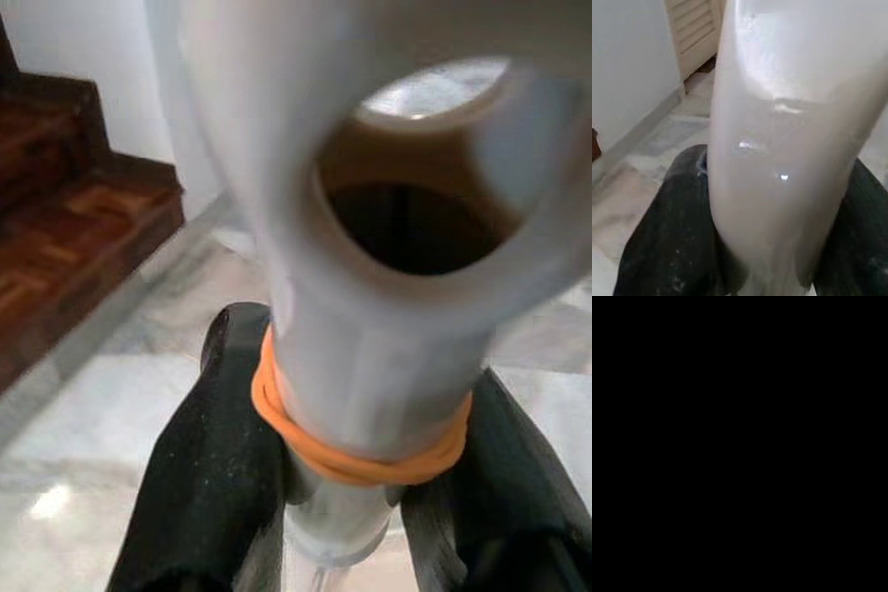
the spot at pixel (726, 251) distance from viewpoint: 6.2 cm
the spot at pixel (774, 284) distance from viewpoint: 6.4 cm
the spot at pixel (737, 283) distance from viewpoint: 6.5 cm
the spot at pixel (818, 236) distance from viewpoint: 6.0 cm
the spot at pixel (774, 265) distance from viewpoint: 6.1 cm
